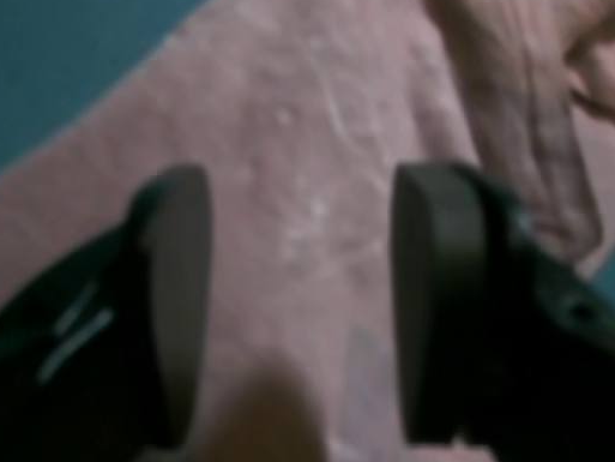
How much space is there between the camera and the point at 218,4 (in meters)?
0.185

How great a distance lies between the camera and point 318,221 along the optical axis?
0.182 meters

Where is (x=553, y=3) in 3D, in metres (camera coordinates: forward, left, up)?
(0.226, -0.084, 0.078)

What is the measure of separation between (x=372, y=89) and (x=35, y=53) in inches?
3.50

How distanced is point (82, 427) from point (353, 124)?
12.3 cm

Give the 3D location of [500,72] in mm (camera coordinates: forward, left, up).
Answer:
(197, -58, 47)

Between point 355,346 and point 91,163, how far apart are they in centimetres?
8.5

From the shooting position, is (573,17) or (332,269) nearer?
(332,269)

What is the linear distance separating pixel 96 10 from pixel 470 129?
111 millimetres

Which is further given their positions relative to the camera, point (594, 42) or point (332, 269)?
point (594, 42)

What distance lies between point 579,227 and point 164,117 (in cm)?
13.7

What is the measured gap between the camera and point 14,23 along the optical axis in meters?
0.167

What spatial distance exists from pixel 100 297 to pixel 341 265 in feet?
0.347

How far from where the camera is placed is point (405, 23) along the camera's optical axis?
0.189 m

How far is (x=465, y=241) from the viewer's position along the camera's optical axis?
8.8 centimetres

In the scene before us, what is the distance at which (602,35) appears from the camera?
0.248m

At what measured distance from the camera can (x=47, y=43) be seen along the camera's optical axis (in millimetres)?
169

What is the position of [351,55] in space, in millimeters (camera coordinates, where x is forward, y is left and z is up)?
(184, -12, 48)

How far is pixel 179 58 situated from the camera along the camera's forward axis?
17.3 centimetres

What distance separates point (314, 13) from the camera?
0.594 feet
